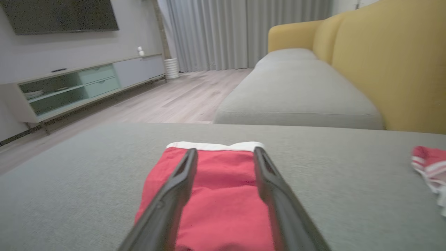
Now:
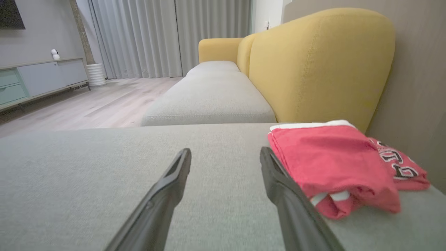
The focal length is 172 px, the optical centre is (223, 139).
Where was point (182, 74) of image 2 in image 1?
[247, 66]
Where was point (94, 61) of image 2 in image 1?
[171, 56]
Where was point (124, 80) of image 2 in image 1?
[194, 73]
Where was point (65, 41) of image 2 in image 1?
[149, 39]
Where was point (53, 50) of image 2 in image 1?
[139, 47]
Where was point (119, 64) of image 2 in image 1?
[191, 58]
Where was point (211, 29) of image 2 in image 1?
[283, 15]
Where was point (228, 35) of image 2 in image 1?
[302, 19]
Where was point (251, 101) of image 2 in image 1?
[347, 98]
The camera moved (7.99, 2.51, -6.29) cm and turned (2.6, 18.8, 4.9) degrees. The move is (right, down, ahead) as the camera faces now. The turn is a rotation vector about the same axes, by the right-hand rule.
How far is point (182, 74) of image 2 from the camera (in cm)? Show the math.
Same point in image 1: (247, 66)
Lens distortion: small
Corrected for the turn = (247, 66) rotated by (-2.6, -18.8, -4.9) degrees = (184, 75)
Parallax in x = 184 - 182 = 2 px, too small to triangulate
Depth ~ 371.5 cm
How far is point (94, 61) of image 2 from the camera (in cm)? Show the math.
Same point in image 1: (171, 56)
Lens distortion: small
Corrected for the turn = (171, 56) rotated by (-2.6, -18.8, -4.9) degrees = (94, 59)
Parallax in y = 59 - 61 = -2 px, too small to triangulate
Depth ~ 311.7 cm
